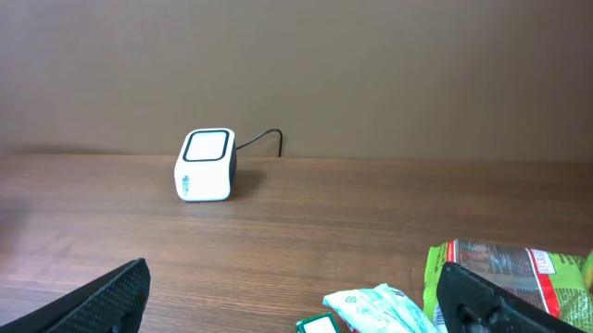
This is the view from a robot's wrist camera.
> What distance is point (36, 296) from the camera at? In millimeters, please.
329 mm
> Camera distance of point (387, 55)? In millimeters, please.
533 mm
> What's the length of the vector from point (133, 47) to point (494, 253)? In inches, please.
27 in
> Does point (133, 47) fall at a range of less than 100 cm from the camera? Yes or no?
yes
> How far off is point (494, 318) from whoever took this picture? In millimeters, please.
69 mm
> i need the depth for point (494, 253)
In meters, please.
0.30 m
